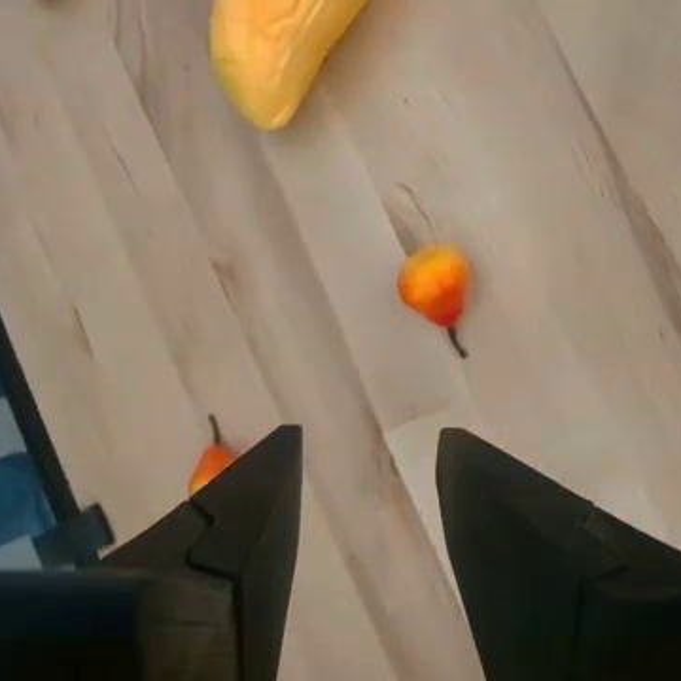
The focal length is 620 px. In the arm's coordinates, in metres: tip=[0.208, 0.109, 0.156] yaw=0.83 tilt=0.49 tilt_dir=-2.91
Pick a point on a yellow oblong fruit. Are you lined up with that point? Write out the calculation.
Yellow oblong fruit: pixel (277, 36)
Where the gripper would land: (509, 355)
Error right in the picture ≈ -0.088 m
Error up in the picture ≈ 0.128 m
Picture right, in the arm's axes = (cos(yaw), sin(yaw)) = (cos(0.83), sin(0.83)) = (0.675, 0.738)
Picture up, in the arm's axes = (-sin(yaw), cos(yaw)) = (-0.738, 0.675)
Move = error right × picture right + error up × picture up = -0.088 × (0.675, 0.738) + 0.128 × (-0.738, 0.675) = (-0.154, 0.021) m
Goal = tip + move = (0.208, 0.109) + (-0.154, 0.021) = (0.054, 0.130) m
Distance to move = √((-0.154)² + 0.021²) = 0.155 m
Lined up (within 0.02 m)? 0.155 ≥ 0.02, so no
